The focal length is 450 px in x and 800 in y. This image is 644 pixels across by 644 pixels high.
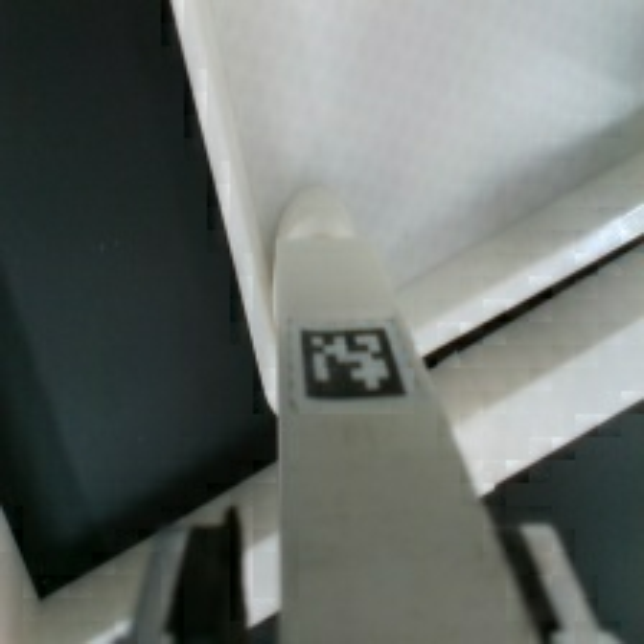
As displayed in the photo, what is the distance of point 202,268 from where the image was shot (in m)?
0.185

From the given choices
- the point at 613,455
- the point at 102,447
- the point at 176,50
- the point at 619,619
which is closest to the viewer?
the point at 176,50

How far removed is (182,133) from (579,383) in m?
0.162

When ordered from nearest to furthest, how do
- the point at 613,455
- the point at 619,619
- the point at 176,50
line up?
the point at 176,50
the point at 613,455
the point at 619,619

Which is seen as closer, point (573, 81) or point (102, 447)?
point (573, 81)

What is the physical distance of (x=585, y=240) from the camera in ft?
0.590

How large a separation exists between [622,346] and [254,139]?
0.482 ft

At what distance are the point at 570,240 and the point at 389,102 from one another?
78 millimetres

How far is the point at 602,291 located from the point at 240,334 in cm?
15.1

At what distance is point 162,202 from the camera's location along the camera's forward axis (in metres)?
0.178

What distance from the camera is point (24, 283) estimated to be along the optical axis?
0.181 meters

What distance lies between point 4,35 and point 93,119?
3.3 centimetres

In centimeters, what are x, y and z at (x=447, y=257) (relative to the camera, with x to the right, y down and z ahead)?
(5.0, -1.4, 18.7)

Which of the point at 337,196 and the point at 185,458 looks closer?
the point at 337,196

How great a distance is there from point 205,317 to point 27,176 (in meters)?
0.072

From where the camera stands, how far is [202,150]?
17.5 centimetres

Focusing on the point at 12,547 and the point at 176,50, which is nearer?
the point at 176,50

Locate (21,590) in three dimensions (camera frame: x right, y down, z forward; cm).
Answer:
(-13.6, 6.9, 20.2)

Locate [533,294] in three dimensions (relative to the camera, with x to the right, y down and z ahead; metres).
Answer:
(0.082, -0.005, 0.180)

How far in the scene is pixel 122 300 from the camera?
185 millimetres

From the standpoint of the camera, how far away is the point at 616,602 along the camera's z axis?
239 mm

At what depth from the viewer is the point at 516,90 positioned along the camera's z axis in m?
0.174

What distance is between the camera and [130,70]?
167 millimetres
